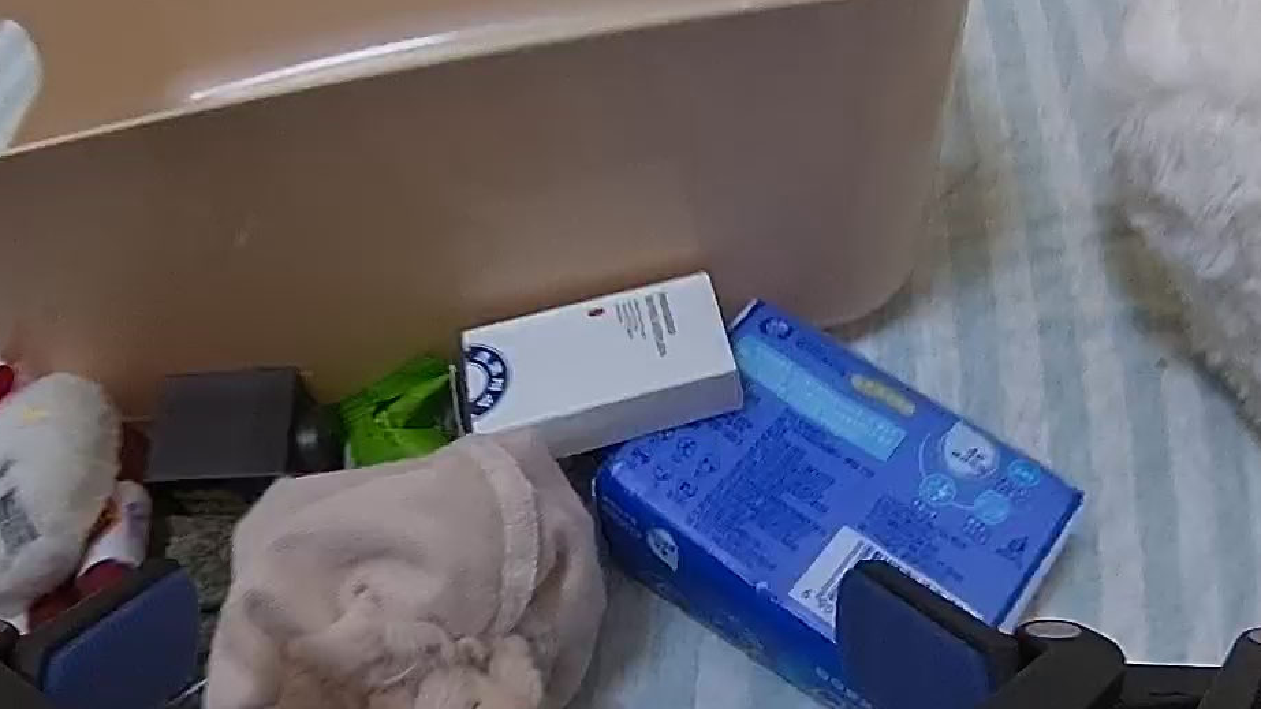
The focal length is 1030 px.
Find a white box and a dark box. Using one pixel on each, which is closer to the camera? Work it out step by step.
White box: pixel (607, 365), depth ~ 22.6 cm
Dark box: pixel (230, 421), depth ~ 25.3 cm
Comparison: 22.6 < 25.3
Answer: white box
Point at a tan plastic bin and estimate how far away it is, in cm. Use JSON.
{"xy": [481, 183], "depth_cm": 21.4}
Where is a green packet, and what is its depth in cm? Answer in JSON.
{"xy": [399, 421], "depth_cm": 25.1}
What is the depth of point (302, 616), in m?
0.175
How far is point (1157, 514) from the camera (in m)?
0.224
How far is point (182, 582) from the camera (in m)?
0.124
